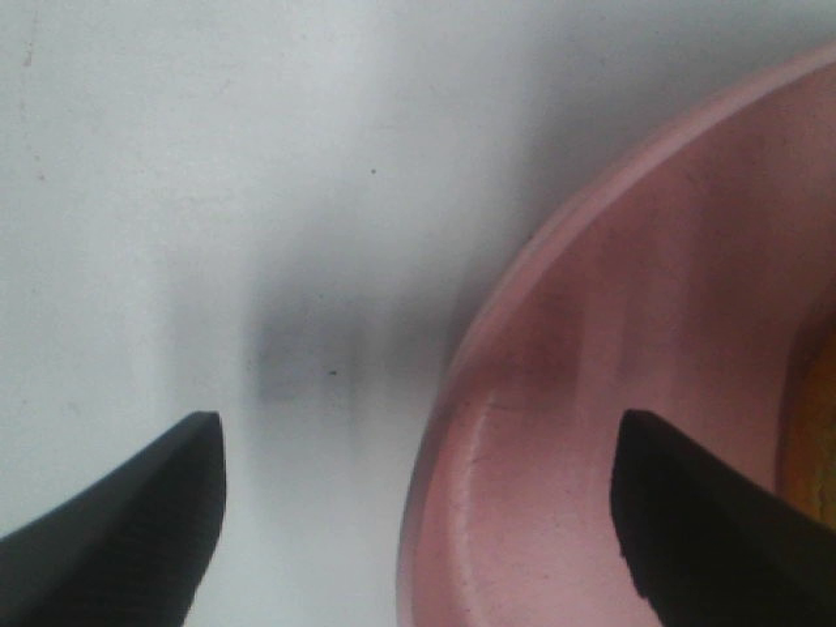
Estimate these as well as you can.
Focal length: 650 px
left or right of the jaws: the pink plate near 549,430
Right for the pink plate near 549,430.
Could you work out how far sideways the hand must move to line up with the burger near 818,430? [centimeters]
Something like 8.2 centimeters to the right.
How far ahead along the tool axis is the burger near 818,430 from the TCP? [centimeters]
1.3 centimeters in the pointing direction.
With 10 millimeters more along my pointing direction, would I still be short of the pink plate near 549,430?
Yes.
